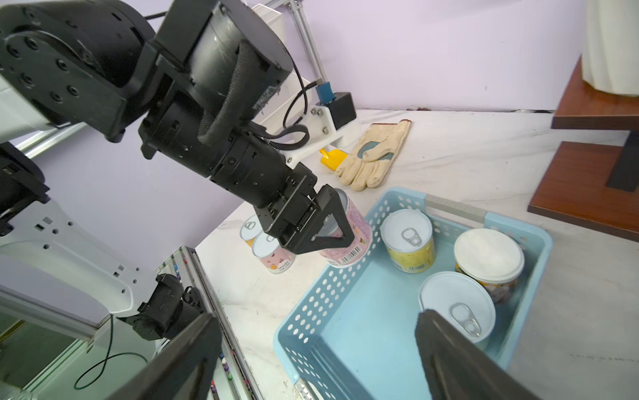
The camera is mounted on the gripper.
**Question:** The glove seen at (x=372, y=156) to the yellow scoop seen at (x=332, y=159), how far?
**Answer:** About 13.1 centimeters, straight-line.

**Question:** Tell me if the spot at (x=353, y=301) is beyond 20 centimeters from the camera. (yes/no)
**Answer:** yes

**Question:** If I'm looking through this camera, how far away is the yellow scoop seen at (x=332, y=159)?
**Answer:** The camera is 66.4 centimeters from the yellow scoop seen at (x=332, y=159).

